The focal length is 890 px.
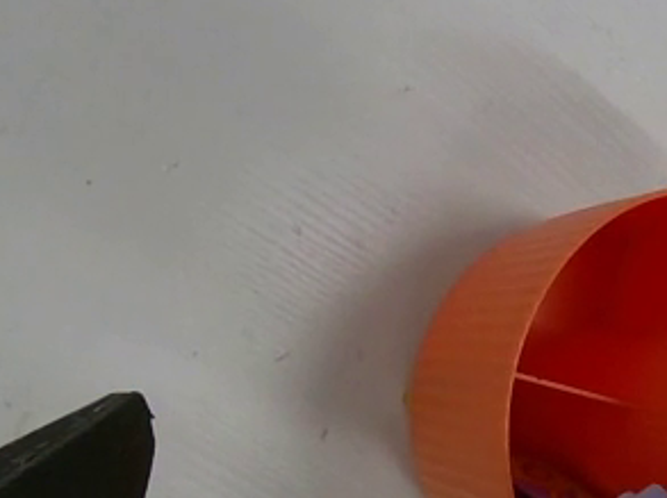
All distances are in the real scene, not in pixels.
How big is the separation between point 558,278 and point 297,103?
117 millimetres

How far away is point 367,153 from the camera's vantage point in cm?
33.0

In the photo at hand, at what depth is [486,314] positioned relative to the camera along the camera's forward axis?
0.27 metres

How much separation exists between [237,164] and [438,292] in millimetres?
86

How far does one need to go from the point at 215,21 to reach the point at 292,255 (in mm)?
84

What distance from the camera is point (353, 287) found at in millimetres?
324

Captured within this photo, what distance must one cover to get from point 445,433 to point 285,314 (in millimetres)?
76

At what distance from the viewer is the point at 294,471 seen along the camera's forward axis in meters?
0.31

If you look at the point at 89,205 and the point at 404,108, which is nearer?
the point at 89,205

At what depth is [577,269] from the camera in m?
0.33

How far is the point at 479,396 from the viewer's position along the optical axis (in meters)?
0.25

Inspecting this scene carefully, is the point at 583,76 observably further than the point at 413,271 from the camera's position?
Yes

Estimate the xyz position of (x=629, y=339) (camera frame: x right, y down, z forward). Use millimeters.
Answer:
(95, 29, 276)

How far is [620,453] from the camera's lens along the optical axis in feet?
0.83

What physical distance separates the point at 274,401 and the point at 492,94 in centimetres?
14.5

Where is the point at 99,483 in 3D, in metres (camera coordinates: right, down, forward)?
(-0.034, 0.035, 0.134)

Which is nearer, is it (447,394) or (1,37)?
(447,394)

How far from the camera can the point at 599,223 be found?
0.25m

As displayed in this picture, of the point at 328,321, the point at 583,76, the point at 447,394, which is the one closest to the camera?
the point at 447,394

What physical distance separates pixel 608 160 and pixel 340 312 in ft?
0.43

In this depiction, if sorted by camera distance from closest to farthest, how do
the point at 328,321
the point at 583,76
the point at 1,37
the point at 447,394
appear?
the point at 447,394
the point at 1,37
the point at 328,321
the point at 583,76

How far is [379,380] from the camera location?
325mm

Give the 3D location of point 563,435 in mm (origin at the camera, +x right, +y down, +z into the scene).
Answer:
(74, 60, 276)
